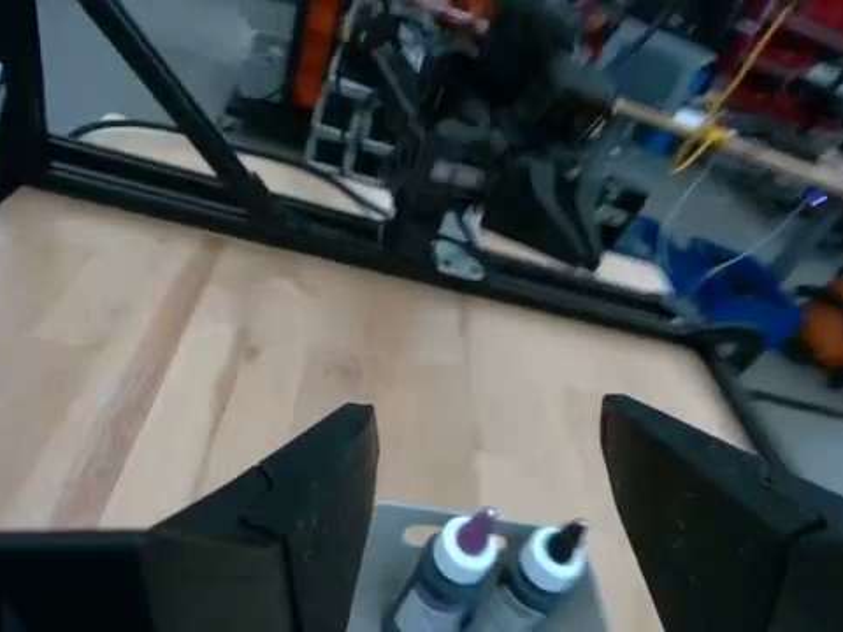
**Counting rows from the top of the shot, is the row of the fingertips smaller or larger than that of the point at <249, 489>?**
The row number is smaller for the fingertips.

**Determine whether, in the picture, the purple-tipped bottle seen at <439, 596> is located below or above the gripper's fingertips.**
In the picture, the purple-tipped bottle seen at <439, 596> is below the gripper's fingertips.

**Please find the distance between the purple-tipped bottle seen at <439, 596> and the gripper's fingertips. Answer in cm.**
The gap is 19.4 cm.

